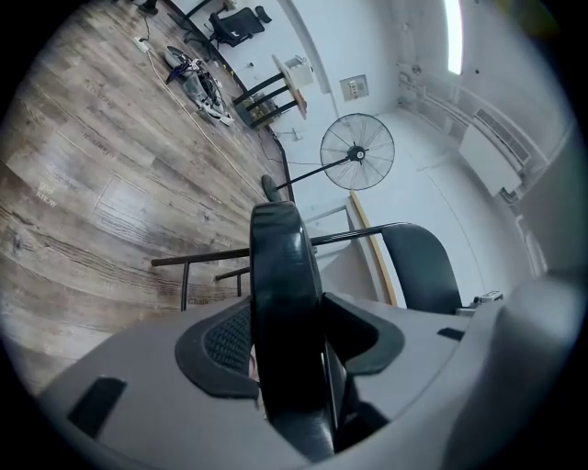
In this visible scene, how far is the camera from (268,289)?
0.294 ft

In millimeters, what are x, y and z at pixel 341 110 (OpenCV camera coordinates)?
(1063, -2616, 2331)

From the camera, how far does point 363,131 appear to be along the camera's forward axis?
1.103 meters

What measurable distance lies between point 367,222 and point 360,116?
3.709 feet

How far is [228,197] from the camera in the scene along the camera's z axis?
89.6 centimetres

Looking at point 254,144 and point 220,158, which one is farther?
point 254,144

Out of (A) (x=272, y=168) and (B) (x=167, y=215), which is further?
(A) (x=272, y=168)

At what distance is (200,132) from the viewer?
2.485 ft

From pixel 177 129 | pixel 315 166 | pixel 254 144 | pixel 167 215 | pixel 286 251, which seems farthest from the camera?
pixel 315 166

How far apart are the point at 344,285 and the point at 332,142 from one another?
61.35 inches

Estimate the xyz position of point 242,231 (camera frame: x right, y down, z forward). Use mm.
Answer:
(-347, 1, 935)

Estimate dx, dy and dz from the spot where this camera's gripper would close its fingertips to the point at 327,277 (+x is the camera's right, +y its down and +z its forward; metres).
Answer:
(0.429, 0.514, 1.518)

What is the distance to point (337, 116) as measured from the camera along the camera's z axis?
7.983ft

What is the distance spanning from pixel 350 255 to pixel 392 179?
1.345 m

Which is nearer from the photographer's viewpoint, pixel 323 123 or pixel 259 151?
pixel 259 151

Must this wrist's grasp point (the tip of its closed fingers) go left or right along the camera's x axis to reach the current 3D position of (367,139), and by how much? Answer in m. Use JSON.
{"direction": "right", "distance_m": 0.747}

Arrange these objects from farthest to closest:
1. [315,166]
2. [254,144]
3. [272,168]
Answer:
[315,166] > [272,168] > [254,144]

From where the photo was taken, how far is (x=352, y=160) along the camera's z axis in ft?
4.267

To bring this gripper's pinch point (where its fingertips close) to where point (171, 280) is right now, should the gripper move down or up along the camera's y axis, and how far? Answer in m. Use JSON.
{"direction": "down", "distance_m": 0.135}

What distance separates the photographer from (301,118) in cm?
246.4

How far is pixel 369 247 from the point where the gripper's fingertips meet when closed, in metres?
0.661

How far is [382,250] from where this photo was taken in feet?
4.941

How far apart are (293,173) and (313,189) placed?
642mm

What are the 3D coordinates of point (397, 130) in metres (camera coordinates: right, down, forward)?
(2.068, -1.986, 1.968)

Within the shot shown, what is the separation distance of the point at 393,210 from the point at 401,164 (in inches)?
35.03

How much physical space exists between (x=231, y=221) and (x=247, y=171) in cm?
67.1

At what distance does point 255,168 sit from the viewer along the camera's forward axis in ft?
4.797
